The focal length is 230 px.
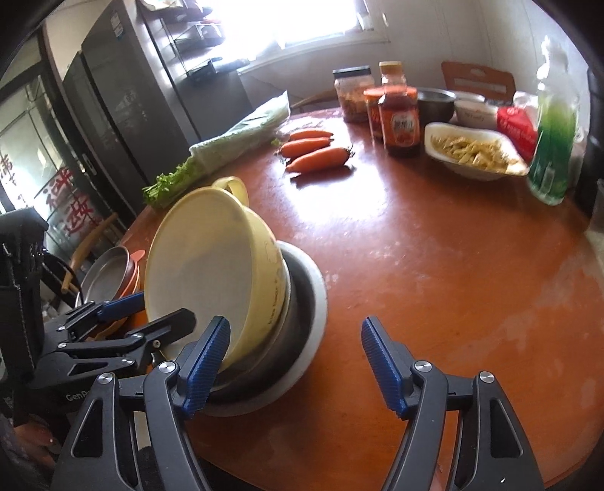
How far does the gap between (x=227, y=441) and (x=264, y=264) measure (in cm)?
14.4

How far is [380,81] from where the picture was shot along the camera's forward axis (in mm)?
968

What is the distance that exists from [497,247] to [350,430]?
0.693 feet

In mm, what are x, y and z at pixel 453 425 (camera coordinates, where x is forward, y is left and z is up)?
(97, -102, -110)

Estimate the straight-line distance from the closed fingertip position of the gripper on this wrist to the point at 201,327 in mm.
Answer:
72

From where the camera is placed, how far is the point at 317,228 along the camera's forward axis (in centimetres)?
26.1

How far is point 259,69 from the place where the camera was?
3.478 feet

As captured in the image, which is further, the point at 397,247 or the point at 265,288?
the point at 397,247

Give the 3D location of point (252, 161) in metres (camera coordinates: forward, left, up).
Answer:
(0.471, 0.100, 0.212)

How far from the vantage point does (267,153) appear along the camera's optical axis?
47.9 centimetres

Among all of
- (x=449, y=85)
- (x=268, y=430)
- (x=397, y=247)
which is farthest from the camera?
(x=449, y=85)

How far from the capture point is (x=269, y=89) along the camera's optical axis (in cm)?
115.4

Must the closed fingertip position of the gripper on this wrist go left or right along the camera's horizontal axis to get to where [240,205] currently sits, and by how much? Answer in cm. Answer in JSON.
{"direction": "left", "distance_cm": 3.0}

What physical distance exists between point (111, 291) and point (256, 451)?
0.974 feet

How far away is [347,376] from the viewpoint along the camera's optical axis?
0.485 ft

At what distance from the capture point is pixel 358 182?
30.1 cm

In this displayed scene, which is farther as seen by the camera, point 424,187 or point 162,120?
point 162,120

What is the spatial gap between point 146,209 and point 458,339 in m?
0.664

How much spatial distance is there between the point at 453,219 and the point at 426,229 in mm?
38

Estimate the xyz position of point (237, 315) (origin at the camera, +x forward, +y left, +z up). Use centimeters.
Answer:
(13.7, 3.7, -3.5)

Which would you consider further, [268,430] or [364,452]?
[268,430]

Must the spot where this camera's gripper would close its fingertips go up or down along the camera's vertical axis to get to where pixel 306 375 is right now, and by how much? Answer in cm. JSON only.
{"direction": "down", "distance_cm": 5.0}

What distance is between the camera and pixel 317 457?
113mm

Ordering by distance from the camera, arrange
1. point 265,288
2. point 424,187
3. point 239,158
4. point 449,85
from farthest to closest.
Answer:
point 449,85, point 239,158, point 424,187, point 265,288

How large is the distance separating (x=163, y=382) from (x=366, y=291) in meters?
0.166

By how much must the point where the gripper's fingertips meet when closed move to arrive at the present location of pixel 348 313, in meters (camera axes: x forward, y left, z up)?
(0.052, -0.040, -0.008)

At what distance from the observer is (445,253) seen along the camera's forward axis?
18.7cm
